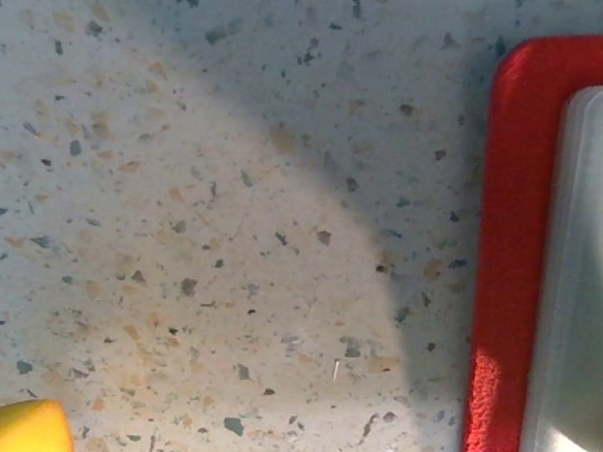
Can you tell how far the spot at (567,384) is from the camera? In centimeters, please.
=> It's roughly 9.2cm from the lens.
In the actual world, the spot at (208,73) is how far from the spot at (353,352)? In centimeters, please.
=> roughly 5.1cm
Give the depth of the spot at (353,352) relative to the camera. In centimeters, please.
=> The spot at (353,352) sits about 9.4cm away.
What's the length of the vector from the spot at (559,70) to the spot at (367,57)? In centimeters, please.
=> Close to 2.7cm.
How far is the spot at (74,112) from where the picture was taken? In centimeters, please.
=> Depth: 8.3cm.
